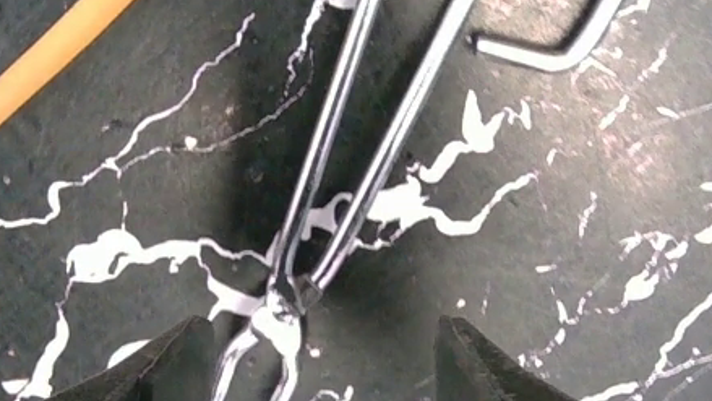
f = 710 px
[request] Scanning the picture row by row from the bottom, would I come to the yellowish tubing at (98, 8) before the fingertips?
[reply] No.
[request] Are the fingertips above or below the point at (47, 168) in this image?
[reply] The fingertips appear below the point at (47, 168) in the image.
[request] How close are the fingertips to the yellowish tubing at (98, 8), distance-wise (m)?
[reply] My estimate: 0.081 m.
